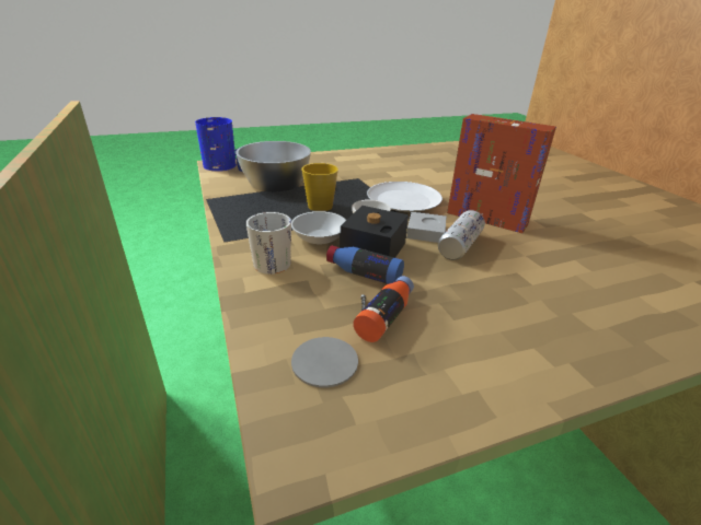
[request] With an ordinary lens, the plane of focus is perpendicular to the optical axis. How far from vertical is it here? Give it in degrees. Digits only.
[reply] 32
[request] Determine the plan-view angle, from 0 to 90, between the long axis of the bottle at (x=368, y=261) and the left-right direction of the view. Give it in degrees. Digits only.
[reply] 26
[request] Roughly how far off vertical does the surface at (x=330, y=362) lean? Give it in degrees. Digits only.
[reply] 90
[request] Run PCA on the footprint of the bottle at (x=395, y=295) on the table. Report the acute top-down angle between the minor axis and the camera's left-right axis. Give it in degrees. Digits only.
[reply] 30
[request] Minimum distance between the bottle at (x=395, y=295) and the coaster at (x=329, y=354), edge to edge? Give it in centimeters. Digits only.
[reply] 2
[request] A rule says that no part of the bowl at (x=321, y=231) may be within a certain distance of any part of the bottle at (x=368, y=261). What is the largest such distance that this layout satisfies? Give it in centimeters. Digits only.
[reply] 4
